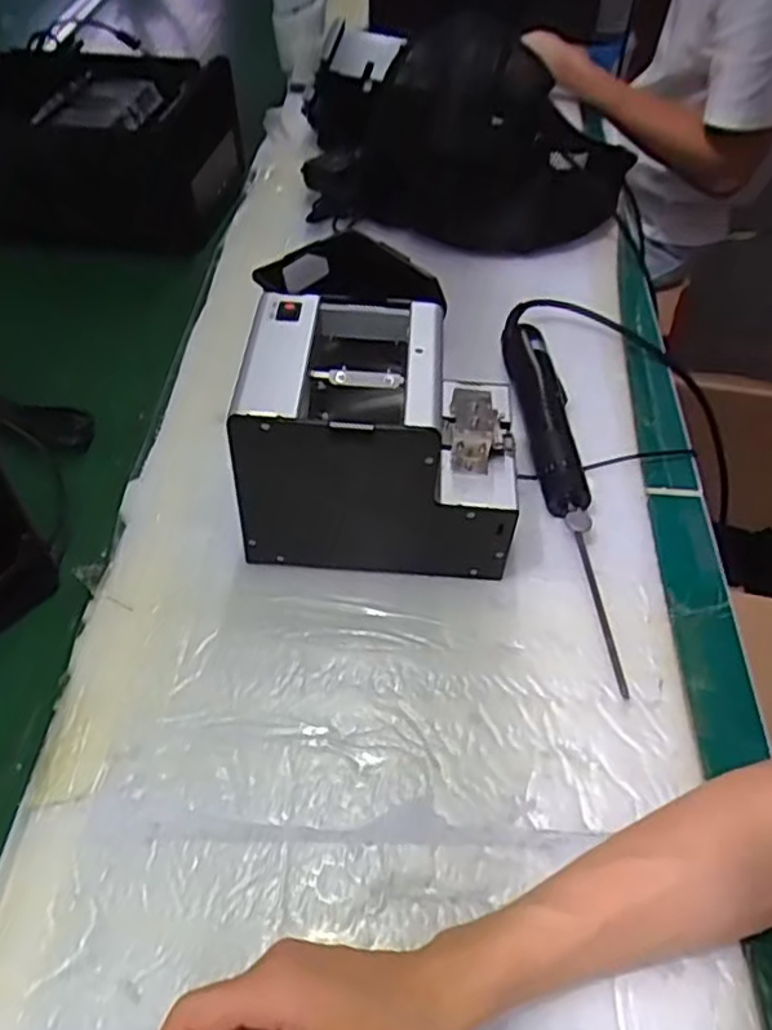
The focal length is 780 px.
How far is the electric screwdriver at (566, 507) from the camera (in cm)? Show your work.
Edge pixels: (519, 322), (625, 699)
Actual size across the line of sight ≈ 29.8 cm
Size in pixels = √((625 - 519)² + (699 - 322)²) = 392 px
Distance = focal length · actual size / size in pixels = 780 · 29.8 / 392 = 59.3 cm
